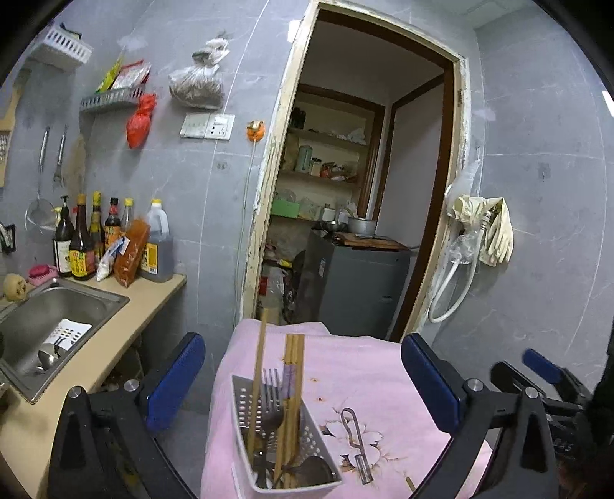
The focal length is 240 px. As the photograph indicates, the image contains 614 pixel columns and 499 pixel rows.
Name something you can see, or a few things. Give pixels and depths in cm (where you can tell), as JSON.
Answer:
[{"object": "steel sink", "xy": [57, 307]}, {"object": "fork", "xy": [273, 399], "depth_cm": 20.4}, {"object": "grey cabinet", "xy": [353, 284], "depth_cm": 122.0}, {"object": "open doorway", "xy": [345, 172], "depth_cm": 195.8}, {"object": "metal peeler", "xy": [355, 437], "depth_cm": 29.5}, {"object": "white perforated utensil caddy", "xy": [240, 414]}]

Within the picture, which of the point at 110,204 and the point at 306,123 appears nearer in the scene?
the point at 110,204

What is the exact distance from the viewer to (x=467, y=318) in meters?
0.763

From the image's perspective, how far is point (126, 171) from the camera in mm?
598

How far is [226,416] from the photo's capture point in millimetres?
295

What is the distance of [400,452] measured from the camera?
0.869 ft

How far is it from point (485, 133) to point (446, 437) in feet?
3.628

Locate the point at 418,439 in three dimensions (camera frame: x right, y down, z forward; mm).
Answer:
(195, 292, 289)

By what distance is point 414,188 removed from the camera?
1317 millimetres

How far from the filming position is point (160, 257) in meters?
0.623

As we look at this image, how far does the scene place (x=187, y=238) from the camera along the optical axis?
706mm

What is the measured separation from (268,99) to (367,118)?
5.379 feet

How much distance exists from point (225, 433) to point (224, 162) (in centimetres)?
69.6

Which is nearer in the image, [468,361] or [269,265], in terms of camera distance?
[468,361]

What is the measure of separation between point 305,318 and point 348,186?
4.134ft

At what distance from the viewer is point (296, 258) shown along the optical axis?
1.810 meters

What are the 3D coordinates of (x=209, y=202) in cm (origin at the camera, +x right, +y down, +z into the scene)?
(-29.6, -20.7, 68.3)

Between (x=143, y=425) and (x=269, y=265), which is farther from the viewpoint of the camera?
(x=269, y=265)
